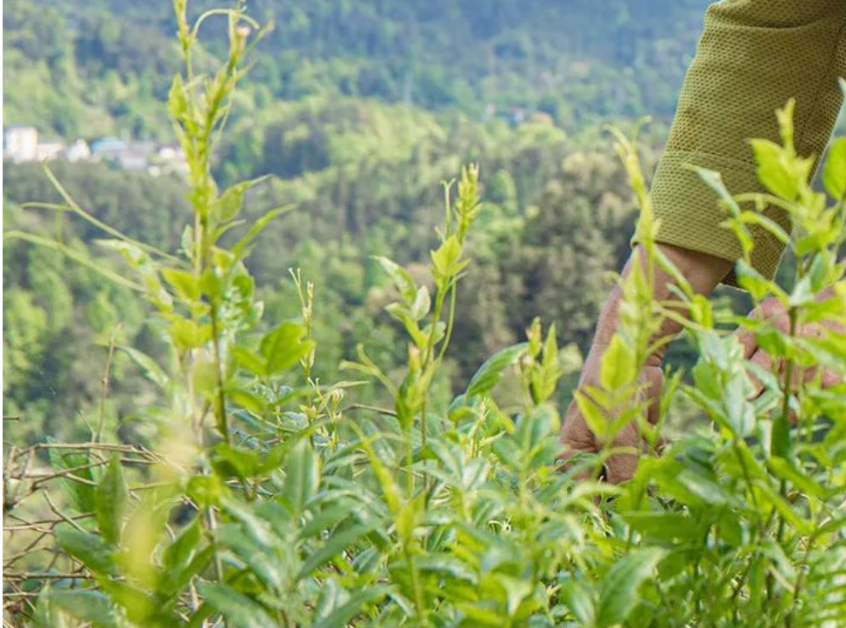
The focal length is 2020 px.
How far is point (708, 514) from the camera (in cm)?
141.9
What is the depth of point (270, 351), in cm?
144.8
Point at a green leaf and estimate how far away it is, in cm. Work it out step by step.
Position in the image: (111, 501)
Edge pixels: (108, 542), (115, 453)
Apparent span = √((115 − 108)² + (542 − 453)²) = 89 px
Physical span ≈ 6.5 cm
Depth = focal length × physical span / apparent span = 2020 × 6.5 / 89 = 147.5 cm
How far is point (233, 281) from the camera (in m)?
1.448
